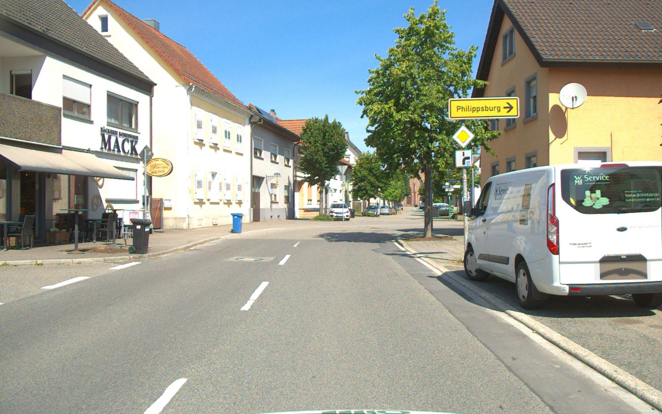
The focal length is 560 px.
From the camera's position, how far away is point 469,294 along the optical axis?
953 cm

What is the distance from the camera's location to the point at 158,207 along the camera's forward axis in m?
28.4

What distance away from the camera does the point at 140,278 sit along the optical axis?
37.5 ft

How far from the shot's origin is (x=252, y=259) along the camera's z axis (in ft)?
50.8

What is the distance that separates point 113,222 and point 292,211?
100 feet

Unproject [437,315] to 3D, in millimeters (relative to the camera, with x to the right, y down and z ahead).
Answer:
(1403, 1479, 7719)

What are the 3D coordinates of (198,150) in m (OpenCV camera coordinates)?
(-7.56, -2.77, 30.42)

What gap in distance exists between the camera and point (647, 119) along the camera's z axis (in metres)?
19.8

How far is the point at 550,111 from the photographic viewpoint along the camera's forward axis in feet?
64.6

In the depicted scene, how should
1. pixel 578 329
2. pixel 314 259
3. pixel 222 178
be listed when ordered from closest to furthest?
1. pixel 578 329
2. pixel 314 259
3. pixel 222 178

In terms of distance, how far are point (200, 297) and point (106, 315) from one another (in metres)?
1.78

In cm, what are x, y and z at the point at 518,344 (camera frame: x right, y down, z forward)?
(201, 148, 614)

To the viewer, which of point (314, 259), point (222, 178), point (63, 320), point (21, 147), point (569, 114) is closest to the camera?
point (63, 320)

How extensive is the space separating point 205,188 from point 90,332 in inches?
997

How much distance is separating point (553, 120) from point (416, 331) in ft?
49.6

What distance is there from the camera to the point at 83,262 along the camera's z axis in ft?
44.6

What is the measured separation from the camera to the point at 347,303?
8609 mm

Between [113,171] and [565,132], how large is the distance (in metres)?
16.1

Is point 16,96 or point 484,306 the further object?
point 16,96

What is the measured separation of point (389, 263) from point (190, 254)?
21.1 ft

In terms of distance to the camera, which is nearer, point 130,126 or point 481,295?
point 481,295

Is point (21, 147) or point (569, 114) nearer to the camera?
point (21, 147)

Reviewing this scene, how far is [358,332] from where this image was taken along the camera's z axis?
6724 mm
